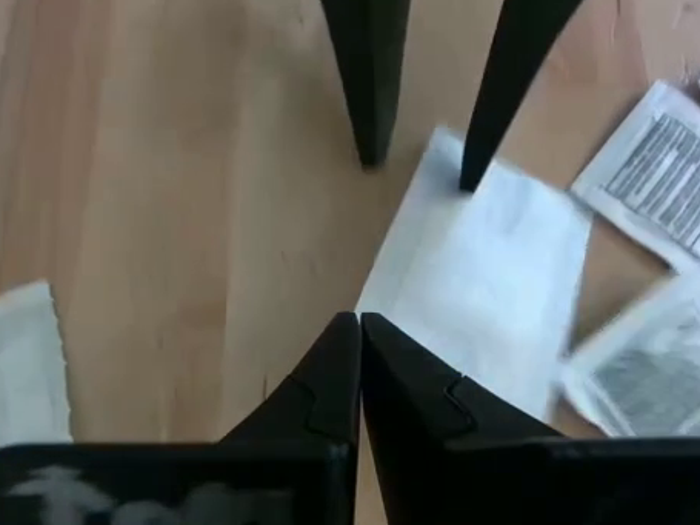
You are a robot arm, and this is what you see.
1. Has the surface at <445, 251> got more than 9 centimetres of space between it and the camera?
yes
2. What distance separates the surface at <622, 294> from the camera?
approximately 14.6 centimetres
3. Find the depth of the surface at <86, 231>.
approximately 13.9 centimetres
4. does the camera sit more than 7.1 centimetres from the surface at <268, 196>
yes
5. What distance separates the surface at <485, 120> from the camera?
approximately 12.3 centimetres
6. Which is nearer to us in this shot, the surface at <282, 336> or the surface at <443, 62>?
the surface at <282, 336>
